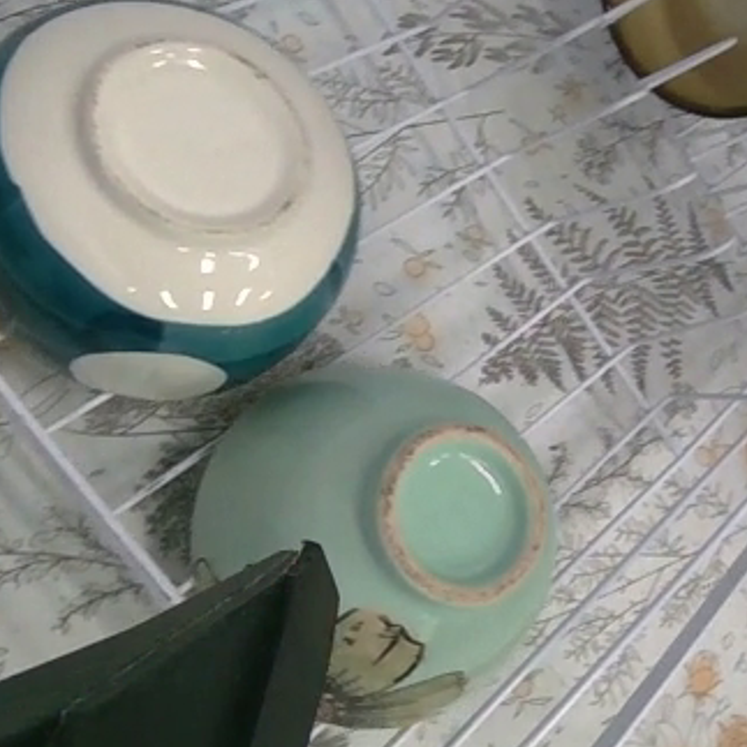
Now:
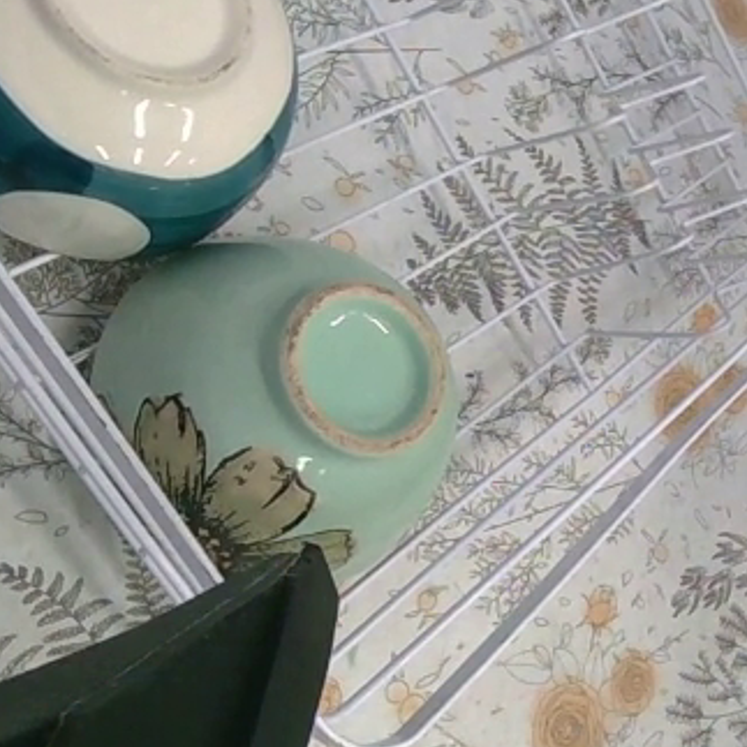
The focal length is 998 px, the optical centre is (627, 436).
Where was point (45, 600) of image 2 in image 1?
hidden
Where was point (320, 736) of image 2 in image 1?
out of view
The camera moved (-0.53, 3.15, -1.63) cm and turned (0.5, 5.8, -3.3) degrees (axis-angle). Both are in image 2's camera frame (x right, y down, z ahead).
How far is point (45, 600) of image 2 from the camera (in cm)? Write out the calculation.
In image 1: hidden, so can't triangulate
Depth by eye ≈ 30.2 cm
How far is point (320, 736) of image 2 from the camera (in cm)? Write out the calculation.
In image 1: out of view, so can't triangulate
Depth by eye ≈ 35.0 cm
